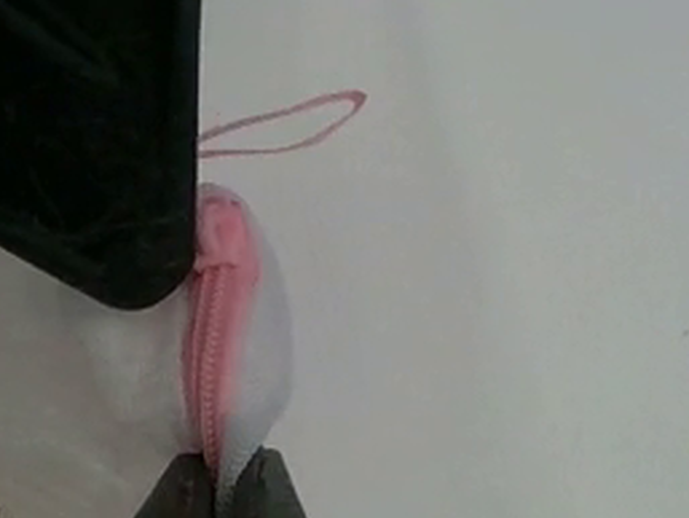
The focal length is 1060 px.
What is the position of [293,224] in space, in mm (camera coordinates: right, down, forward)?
(-17, -11, 357)

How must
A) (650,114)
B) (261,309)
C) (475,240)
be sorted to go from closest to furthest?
(261,309) → (475,240) → (650,114)

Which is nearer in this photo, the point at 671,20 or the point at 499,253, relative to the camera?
the point at 499,253

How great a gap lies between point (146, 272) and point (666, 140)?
13.08 inches

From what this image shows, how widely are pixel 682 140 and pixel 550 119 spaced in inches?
2.40

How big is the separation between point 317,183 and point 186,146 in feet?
0.767

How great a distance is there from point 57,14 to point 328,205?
0.828ft

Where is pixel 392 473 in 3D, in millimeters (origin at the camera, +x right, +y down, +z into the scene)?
(16, 70, 344)

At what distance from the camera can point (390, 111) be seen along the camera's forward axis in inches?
15.18

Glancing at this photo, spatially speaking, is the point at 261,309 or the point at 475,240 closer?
the point at 261,309

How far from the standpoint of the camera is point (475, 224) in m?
0.385

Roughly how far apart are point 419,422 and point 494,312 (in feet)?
0.167

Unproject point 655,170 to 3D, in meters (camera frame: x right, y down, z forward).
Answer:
(0.120, -0.034, 0.425)

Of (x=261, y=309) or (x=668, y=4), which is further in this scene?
(x=668, y=4)

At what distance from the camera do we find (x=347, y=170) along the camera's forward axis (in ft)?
1.218

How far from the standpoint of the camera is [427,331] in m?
0.365

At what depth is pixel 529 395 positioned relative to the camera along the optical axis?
37.2 cm

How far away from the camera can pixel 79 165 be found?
12.6cm

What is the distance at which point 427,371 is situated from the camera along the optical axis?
360 millimetres

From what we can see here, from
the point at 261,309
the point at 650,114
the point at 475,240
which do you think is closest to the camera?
the point at 261,309

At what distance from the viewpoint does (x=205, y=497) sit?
0.119 m

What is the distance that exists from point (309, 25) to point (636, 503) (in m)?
0.205

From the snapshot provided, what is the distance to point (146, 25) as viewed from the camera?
118 mm
